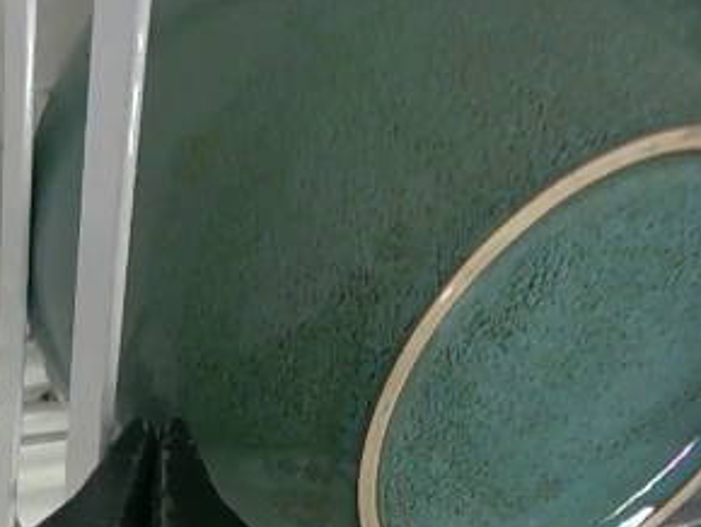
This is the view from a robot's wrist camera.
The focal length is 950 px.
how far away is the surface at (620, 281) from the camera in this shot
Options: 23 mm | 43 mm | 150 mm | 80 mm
150 mm
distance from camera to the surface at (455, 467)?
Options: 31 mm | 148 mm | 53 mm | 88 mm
148 mm
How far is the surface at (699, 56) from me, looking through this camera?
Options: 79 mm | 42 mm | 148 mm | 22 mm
148 mm
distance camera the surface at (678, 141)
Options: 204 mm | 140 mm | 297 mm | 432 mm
140 mm
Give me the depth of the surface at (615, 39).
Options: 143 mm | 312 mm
143 mm
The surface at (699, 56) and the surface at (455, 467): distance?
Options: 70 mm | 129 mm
70 mm
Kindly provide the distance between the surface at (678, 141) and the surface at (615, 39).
17 mm
